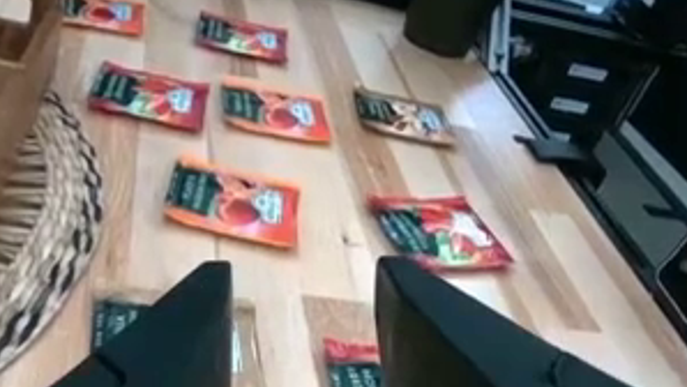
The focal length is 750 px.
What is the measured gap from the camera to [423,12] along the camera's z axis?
0.689 metres

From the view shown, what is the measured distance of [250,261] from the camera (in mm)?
388

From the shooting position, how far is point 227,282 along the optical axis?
0.320 feet

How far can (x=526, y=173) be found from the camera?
1.870 ft

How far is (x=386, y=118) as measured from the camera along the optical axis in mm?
560

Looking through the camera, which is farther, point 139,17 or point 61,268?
point 139,17

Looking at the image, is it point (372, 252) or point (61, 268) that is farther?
point (372, 252)

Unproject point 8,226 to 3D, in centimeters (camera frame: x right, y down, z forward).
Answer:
(-16.0, 1.6, 34.0)

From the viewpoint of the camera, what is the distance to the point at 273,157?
476 mm

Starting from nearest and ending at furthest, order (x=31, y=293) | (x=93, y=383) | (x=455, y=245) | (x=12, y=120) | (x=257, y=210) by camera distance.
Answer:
(x=93, y=383), (x=31, y=293), (x=12, y=120), (x=257, y=210), (x=455, y=245)

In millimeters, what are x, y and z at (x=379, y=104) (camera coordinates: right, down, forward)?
(25, -68, 575)

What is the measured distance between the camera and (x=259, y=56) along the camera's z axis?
1.911 feet

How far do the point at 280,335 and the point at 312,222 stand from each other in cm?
9.6

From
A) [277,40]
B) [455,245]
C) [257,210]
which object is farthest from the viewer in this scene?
[277,40]

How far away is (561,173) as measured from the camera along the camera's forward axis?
0.589m

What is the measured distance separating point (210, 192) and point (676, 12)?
630mm

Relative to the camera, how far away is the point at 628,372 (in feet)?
1.375

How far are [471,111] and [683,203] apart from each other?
2.177 metres

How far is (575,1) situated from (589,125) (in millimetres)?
142

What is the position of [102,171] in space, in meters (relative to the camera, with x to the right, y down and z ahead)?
(-0.135, -0.012, 0.406)

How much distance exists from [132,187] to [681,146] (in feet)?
8.300

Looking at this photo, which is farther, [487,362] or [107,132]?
[107,132]

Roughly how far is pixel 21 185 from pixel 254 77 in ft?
0.756
